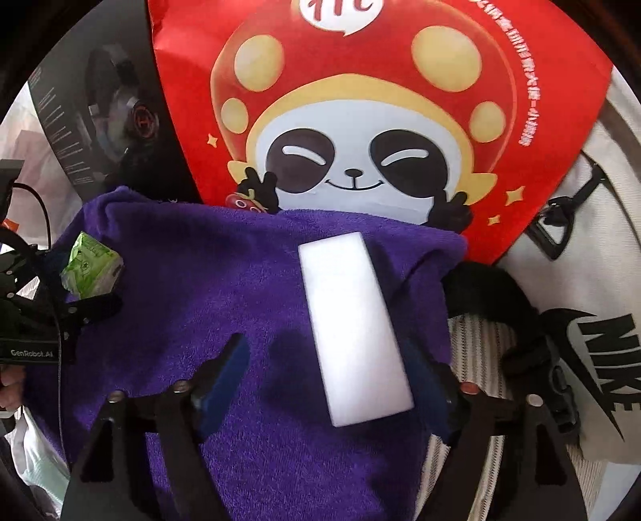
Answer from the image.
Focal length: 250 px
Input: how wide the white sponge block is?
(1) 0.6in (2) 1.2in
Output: 2
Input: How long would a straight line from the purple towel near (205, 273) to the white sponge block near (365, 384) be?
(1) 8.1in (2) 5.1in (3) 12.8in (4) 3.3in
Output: 2
